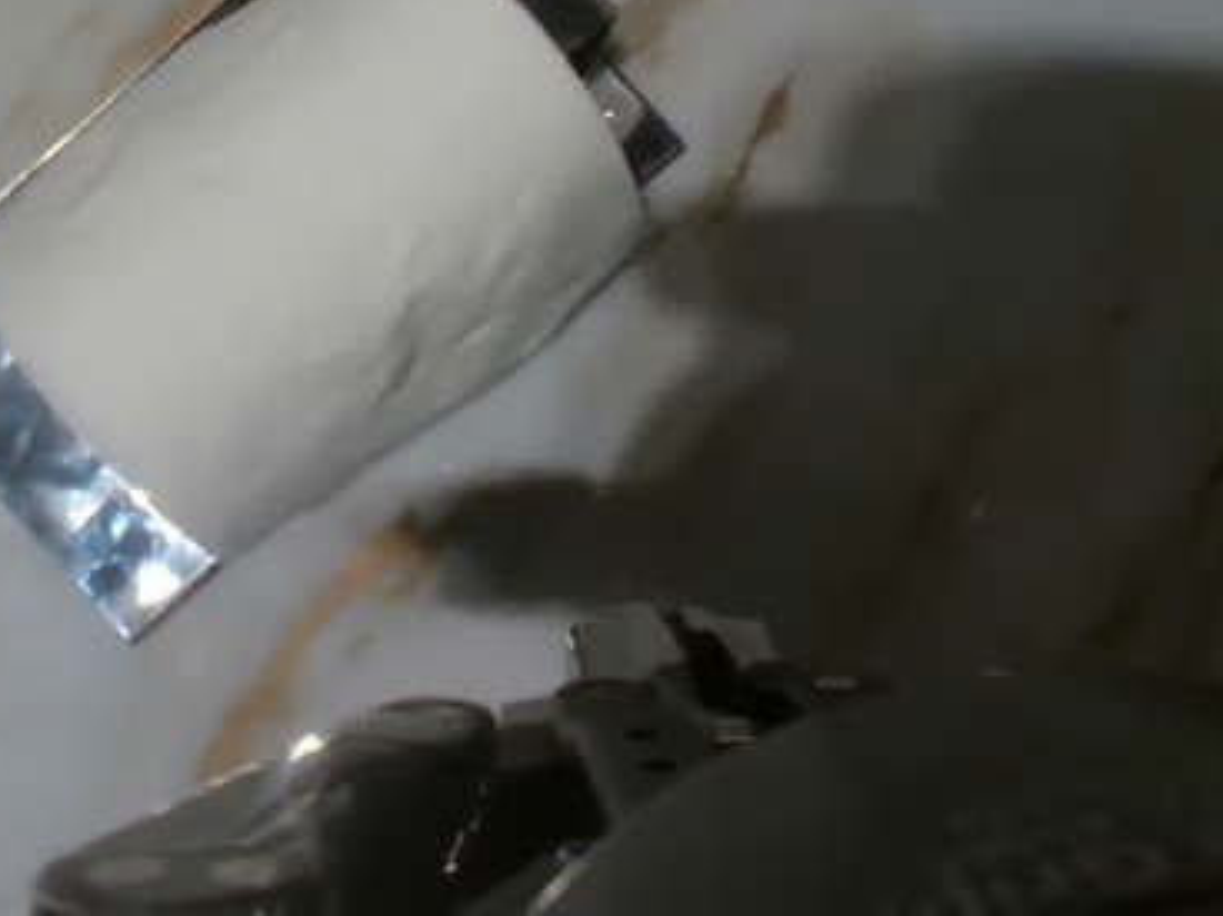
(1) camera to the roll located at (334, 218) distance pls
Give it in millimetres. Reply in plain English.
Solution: Looking through the camera, the roll located at (334, 218) is about 260 millimetres away.
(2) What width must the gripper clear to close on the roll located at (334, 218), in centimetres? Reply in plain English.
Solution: To grasp the roll located at (334, 218), the gripper must open about 10.8 centimetres.
